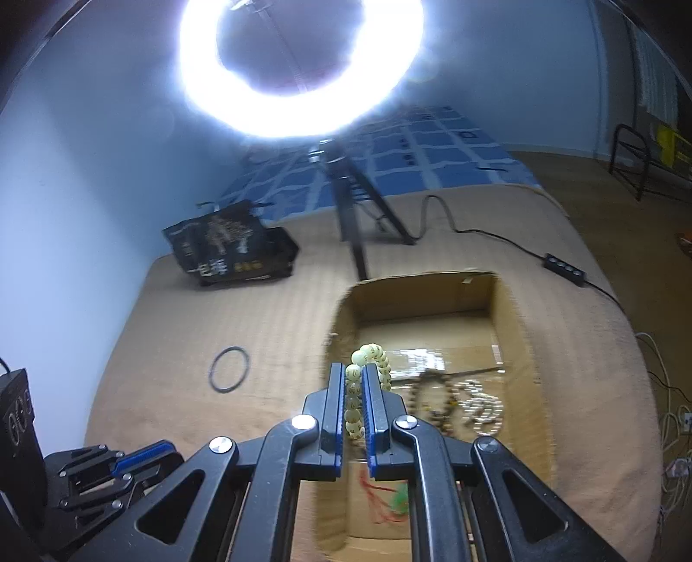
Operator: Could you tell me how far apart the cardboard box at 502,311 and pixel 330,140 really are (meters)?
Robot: around 0.268 meters
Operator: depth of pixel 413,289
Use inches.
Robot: around 10.9 inches
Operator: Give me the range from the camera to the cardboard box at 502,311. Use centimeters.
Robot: around 23.9 centimeters
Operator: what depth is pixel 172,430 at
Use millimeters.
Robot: around 288 millimeters
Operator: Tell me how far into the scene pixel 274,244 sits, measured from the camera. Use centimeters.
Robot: around 38.7 centimeters
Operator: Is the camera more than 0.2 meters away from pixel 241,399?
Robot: yes
